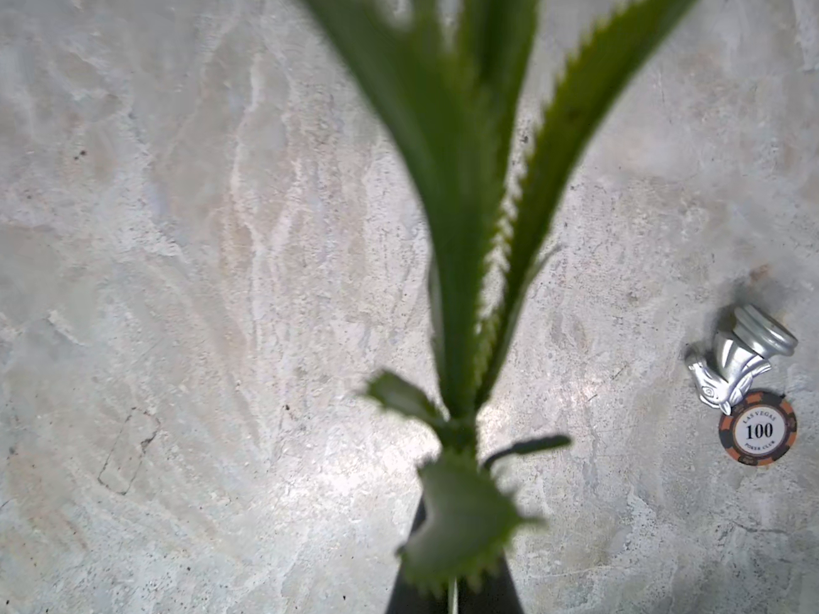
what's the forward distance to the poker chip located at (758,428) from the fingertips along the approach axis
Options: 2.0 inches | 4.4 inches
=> 4.4 inches
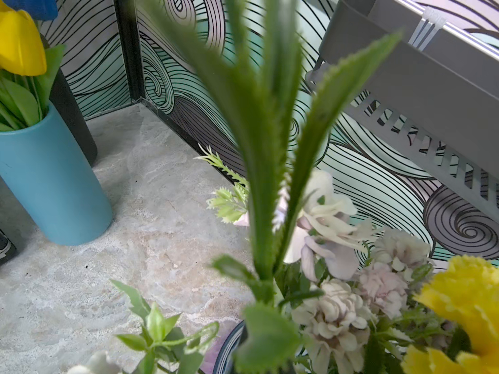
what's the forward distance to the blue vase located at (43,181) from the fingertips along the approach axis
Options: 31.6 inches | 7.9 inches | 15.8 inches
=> 7.9 inches
